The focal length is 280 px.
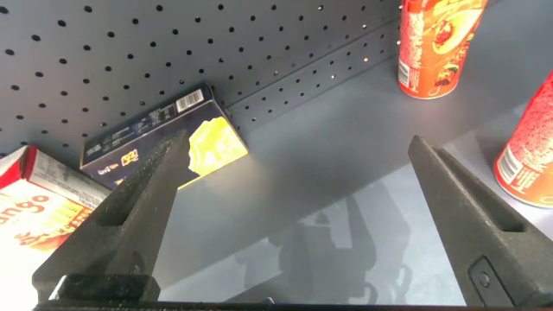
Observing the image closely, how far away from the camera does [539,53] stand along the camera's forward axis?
0.35m

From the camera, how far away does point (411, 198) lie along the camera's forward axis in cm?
29.3

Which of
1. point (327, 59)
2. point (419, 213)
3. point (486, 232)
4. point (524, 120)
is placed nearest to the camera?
point (486, 232)

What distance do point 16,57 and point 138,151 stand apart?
12.7 centimetres

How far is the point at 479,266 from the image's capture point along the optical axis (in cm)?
8.0

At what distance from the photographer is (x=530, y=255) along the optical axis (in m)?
0.07

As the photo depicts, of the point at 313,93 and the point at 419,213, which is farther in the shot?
the point at 313,93

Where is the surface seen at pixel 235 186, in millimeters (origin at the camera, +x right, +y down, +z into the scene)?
(-52, 35, 365)

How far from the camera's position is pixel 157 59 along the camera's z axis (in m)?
0.29

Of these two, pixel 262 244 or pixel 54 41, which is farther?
pixel 262 244

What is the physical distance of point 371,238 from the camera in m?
0.28

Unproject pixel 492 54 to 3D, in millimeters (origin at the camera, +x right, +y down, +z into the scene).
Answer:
(274, -132, 362)

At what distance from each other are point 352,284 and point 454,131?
203mm

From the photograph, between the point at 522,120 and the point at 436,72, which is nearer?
the point at 522,120

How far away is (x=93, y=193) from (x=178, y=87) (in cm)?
16.7

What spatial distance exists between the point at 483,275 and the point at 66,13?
0.31 metres

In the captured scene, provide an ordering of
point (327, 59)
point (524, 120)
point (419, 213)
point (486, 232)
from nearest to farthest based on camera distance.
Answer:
1. point (486, 232)
2. point (524, 120)
3. point (419, 213)
4. point (327, 59)

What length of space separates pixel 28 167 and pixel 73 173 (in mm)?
52

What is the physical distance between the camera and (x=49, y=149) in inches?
12.26

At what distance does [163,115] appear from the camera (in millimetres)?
314

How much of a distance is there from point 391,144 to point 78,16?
331mm

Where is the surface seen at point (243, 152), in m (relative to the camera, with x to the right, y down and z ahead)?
(-0.044, -0.008, 0.385)

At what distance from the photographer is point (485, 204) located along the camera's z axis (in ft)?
0.28
